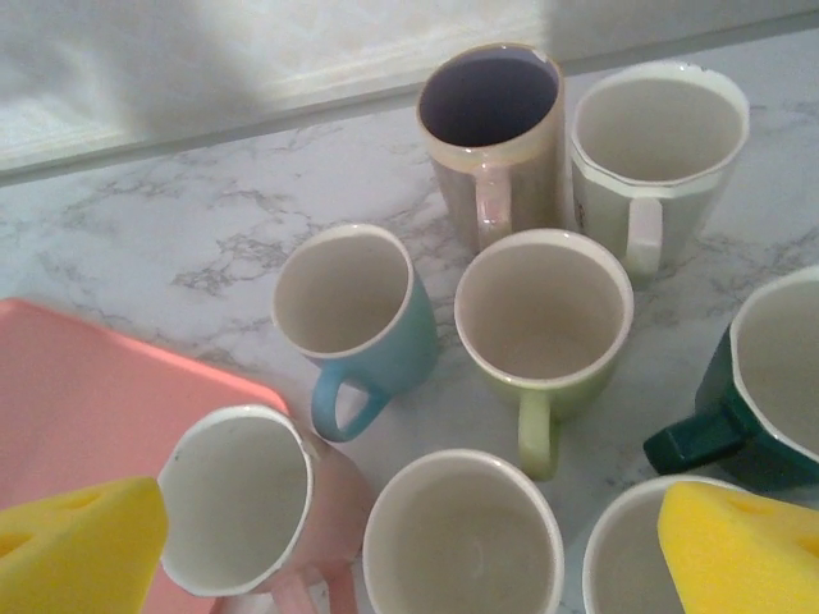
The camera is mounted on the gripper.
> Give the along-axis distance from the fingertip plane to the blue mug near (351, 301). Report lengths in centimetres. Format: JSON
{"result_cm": 22.1}
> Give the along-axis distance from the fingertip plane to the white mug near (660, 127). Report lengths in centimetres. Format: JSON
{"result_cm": 22.1}
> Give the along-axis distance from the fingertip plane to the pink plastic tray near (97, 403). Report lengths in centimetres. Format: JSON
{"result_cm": 27.0}
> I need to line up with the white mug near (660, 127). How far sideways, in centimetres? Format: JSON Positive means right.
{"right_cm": 13.4}
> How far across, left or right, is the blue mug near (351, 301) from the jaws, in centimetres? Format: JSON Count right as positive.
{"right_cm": -3.9}
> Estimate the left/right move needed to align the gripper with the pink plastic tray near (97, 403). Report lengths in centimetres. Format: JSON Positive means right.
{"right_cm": -26.0}
